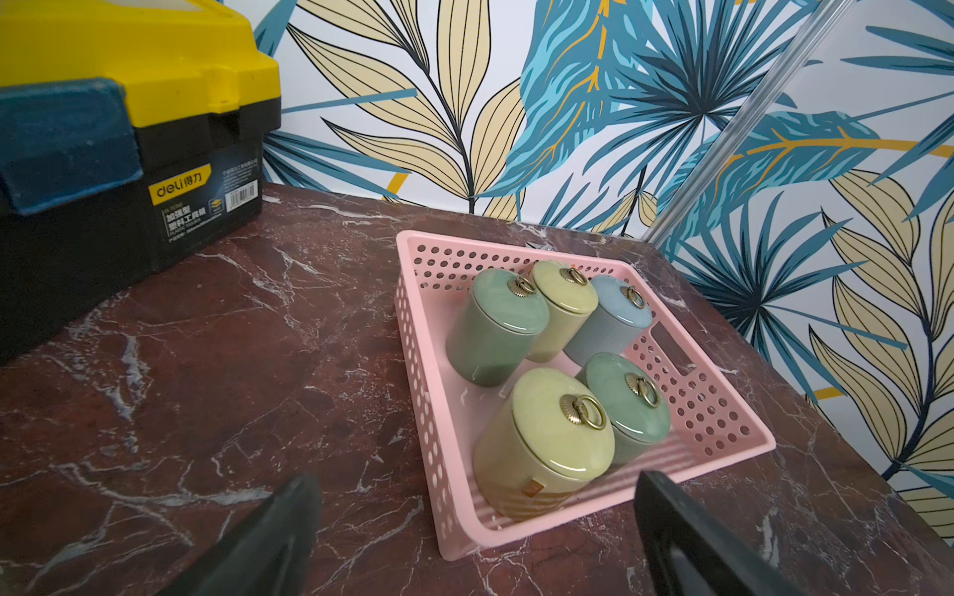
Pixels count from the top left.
- How big is the gap between the gripper tips and the yellow-green tea canister located at column 564, row 286?
(A) 18.0 cm (B) 27.8 cm
- (B) 27.8 cm
- What left-right shift would put the TCP in line with the blue canister located at column 621, row 317?
(A) 16.0 cm left (B) 16.0 cm right
- (B) 16.0 cm right
- Left or right: which way must the jaws travel to line up with the olive-green tea canister located at column 501, row 321?
(A) left (B) right
- (B) right
- From this vantage point, how far off is the olive-green tea canister located at column 501, row 321?
(A) 14.9 cm (B) 4.0 cm (C) 28.9 cm (D) 7.7 cm
- (C) 28.9 cm
